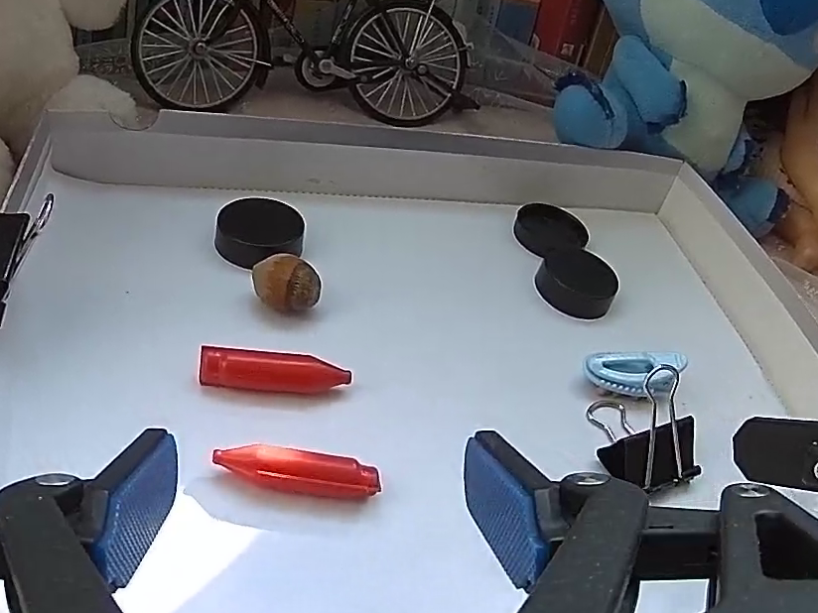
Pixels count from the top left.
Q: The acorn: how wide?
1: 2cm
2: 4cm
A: 1
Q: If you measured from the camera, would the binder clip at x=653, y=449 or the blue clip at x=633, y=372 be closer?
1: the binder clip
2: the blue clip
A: 1
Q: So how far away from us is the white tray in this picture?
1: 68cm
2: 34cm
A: 2
